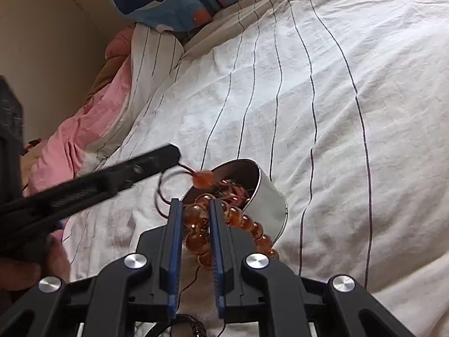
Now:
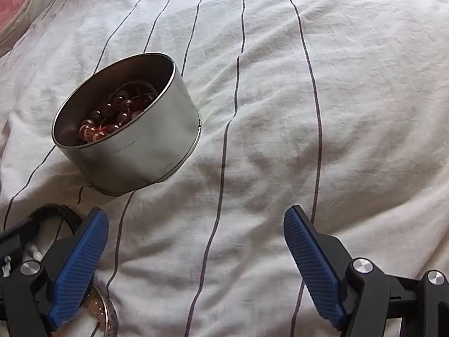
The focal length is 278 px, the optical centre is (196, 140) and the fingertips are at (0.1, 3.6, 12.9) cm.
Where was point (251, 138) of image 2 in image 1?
[321, 223]
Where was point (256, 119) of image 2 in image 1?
[324, 207]
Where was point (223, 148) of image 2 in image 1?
[300, 233]
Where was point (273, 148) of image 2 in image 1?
[336, 229]
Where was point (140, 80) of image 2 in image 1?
[236, 183]
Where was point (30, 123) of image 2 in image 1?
[152, 218]
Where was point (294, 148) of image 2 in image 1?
[351, 227]
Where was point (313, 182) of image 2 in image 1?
[366, 251]
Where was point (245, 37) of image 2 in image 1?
[316, 126]
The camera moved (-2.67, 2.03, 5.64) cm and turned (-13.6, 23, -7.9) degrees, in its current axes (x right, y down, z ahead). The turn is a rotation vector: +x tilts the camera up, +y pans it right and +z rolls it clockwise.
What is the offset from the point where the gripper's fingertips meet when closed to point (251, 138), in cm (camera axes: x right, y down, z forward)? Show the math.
Same point in image 1: (321, 223)
Lens distortion: too large to triangulate
Depth: about 15.5 cm
Right of the camera = (x - centre x) * depth / focal length = (251 - 196) * 15.5 / 278 = 3.1 cm
Down from the camera = (y - centre y) * depth / focal length = (138 - 140) * 15.5 / 278 = -0.1 cm
Offset = (right, down, depth) - fingertips = (3.1, -0.1, 15.5) - (0.1, 3.6, 12.9) = (3.0, -3.7, 2.6) cm
Between the fingers? no
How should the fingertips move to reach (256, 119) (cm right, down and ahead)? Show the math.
Same point in image 1: (324, 207)
Lens distortion: too large to triangulate
Depth: about 16.1 cm
Right of the camera = (x - centre x) * depth / focal length = (256 - 196) * 16.1 / 278 = 3.5 cm
Down from the camera = (y - centre y) * depth / focal length = (119 - 140) * 16.1 / 278 = -1.2 cm
Offset = (right, down, depth) - fingertips = (3.5, -1.2, 16.1) - (0.1, 3.6, 12.9) = (3.4, -4.8, 3.2) cm
Between the fingers? no
